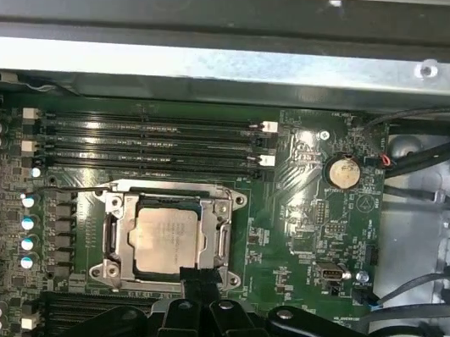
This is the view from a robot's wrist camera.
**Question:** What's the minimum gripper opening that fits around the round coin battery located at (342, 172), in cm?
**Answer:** approximately 2.4 cm

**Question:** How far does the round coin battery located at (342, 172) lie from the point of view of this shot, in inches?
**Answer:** approximately 8.6 in

